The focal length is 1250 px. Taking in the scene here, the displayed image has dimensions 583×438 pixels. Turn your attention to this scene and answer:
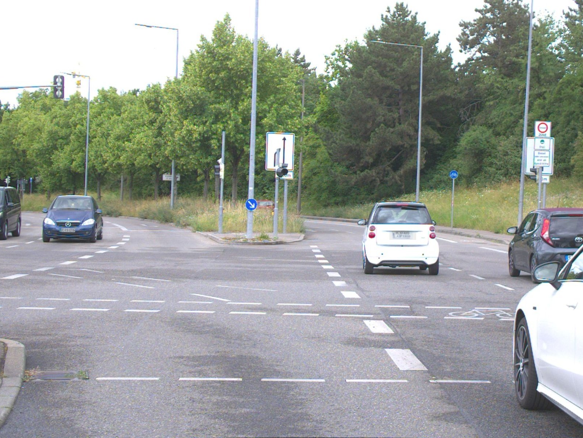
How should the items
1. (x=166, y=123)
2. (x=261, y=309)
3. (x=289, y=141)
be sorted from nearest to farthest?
(x=261, y=309) → (x=289, y=141) → (x=166, y=123)

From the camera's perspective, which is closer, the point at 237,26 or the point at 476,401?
the point at 476,401

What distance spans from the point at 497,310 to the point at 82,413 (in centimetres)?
961

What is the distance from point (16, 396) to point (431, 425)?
304 centimetres

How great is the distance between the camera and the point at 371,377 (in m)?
10.5

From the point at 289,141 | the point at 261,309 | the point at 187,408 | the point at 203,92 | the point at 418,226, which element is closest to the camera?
the point at 187,408

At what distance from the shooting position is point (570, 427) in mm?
8324

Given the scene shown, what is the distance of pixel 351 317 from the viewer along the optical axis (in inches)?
632

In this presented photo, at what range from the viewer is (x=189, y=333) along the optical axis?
44.9ft

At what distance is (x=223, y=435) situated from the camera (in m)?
8.07

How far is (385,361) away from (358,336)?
2322mm

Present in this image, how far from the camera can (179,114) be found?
228ft

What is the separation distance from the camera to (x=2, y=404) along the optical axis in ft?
29.4

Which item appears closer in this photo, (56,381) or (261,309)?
(56,381)

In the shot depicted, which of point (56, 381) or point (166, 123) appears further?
point (166, 123)

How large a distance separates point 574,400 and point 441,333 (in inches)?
251

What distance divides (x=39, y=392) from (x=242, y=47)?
5340cm

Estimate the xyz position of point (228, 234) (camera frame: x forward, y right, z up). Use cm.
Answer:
(4616, -233, -58)

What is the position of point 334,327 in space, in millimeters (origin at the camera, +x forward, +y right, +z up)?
(14701, 508, -1274)

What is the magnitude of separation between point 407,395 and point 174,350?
10.6ft

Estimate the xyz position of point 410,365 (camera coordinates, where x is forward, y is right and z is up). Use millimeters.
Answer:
(11349, 1080, -1320)

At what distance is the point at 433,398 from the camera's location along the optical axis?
9.48 metres

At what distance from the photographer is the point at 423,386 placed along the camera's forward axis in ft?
33.1
